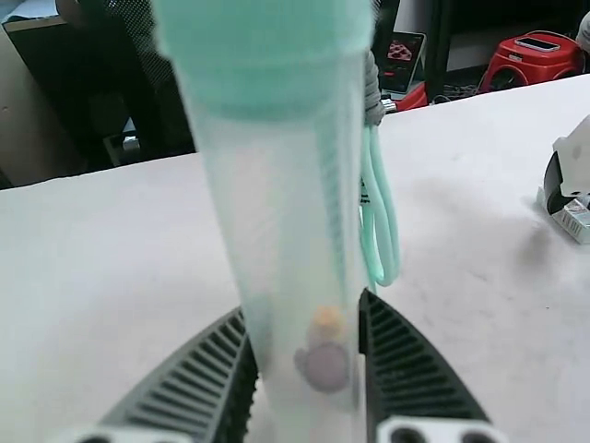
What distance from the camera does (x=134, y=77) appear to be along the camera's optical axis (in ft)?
2.177

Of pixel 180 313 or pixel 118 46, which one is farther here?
pixel 118 46

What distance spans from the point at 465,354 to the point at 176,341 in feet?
0.569

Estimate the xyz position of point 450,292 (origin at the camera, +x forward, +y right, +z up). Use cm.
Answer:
(27.0, 10.0, -4.4)

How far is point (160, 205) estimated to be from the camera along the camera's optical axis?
1.275 ft

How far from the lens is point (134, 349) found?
10.41 inches

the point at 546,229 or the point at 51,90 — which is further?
the point at 51,90

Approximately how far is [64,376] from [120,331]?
0.130ft

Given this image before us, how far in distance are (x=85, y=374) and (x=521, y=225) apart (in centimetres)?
31.3

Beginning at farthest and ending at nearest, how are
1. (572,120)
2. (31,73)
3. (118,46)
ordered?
(31,73) → (118,46) → (572,120)

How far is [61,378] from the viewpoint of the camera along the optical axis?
0.254 meters

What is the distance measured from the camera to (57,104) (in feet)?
3.882

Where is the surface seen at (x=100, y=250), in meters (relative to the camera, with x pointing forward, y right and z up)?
(0.347, -0.162, -0.023)

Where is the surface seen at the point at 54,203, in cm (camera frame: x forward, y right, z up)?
(41.3, -23.8, 2.0)

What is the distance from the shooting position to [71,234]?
36.9cm

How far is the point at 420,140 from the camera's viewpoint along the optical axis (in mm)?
423

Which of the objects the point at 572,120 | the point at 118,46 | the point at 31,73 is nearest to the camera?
the point at 572,120

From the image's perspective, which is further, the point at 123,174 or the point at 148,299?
the point at 123,174

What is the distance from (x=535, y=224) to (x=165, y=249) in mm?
284

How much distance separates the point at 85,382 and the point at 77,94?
1.146 meters

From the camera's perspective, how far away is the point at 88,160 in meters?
1.335

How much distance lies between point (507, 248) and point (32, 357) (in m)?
0.326

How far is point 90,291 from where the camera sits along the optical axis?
1.018 feet
